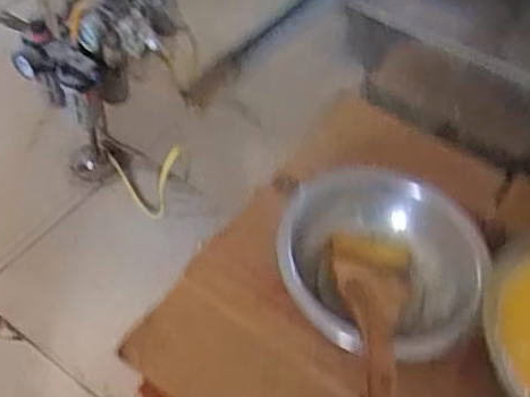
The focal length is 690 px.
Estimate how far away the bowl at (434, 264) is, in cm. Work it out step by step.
Endpoints: (277, 263), (490, 263)
Actual size ≈ 18.8 cm
Size in the image = 490 - 277 = 213 px
Distance = focal length × actual size / size in the image = 690 × 18.8 / 213 = 60.9 cm
